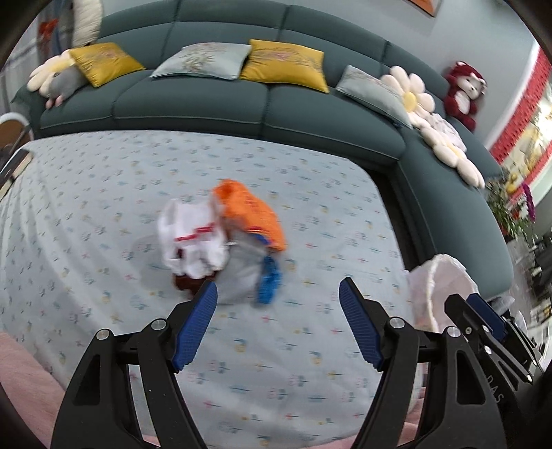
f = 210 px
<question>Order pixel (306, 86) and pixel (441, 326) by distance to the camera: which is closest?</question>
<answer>pixel (441, 326)</answer>
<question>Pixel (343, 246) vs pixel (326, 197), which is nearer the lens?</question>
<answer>pixel (343, 246)</answer>
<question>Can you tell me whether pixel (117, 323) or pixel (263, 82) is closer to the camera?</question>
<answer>pixel (117, 323)</answer>
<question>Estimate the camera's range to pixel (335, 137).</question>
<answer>84.0 centimetres</answer>
